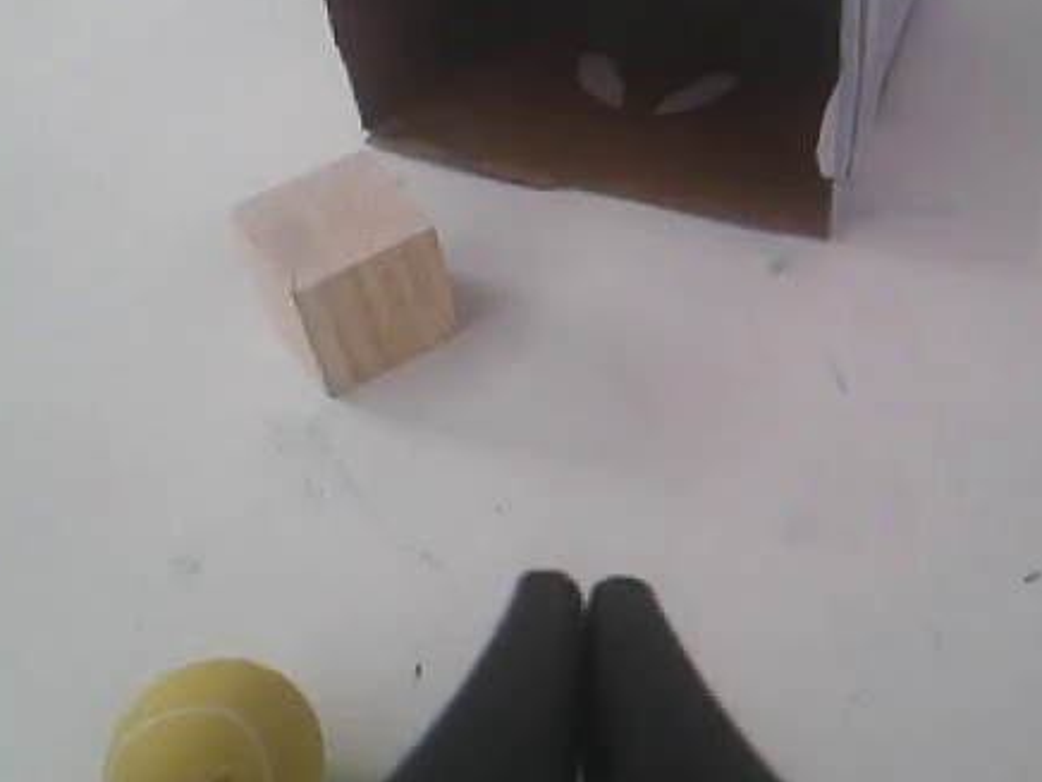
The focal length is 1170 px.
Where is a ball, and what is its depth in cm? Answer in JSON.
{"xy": [211, 768], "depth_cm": 30.9}
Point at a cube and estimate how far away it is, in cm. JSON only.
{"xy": [345, 269], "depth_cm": 42.8}
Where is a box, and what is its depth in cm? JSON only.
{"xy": [613, 29], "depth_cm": 63.0}
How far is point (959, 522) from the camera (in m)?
0.41
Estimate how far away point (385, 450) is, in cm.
44.8
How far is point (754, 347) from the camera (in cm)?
47.2
